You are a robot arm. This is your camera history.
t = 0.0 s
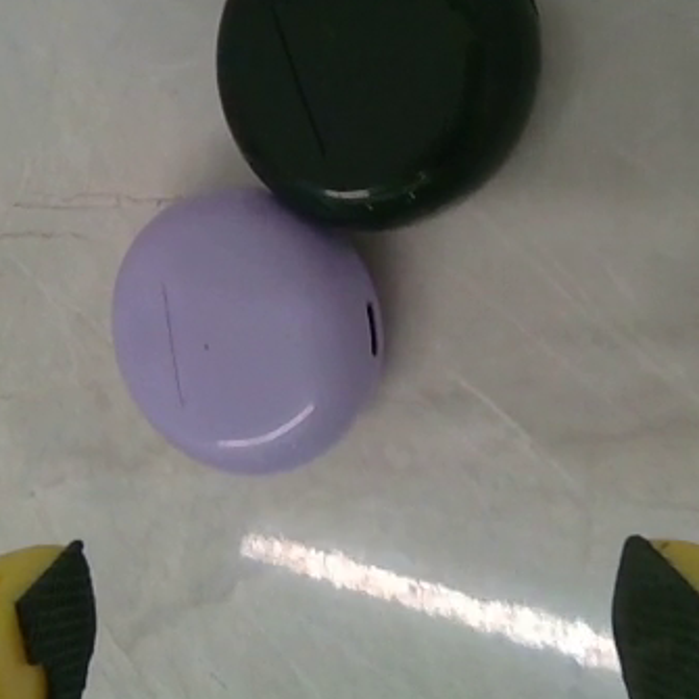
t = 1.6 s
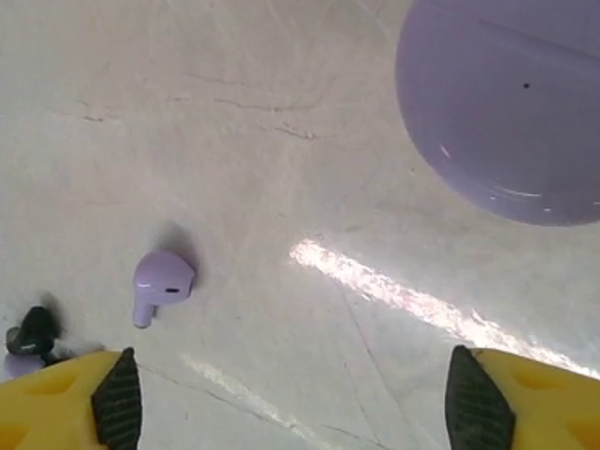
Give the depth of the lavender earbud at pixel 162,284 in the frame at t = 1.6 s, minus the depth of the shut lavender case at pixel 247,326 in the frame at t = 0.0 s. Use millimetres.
45 millimetres
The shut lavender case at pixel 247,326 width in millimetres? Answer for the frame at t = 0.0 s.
47 millimetres
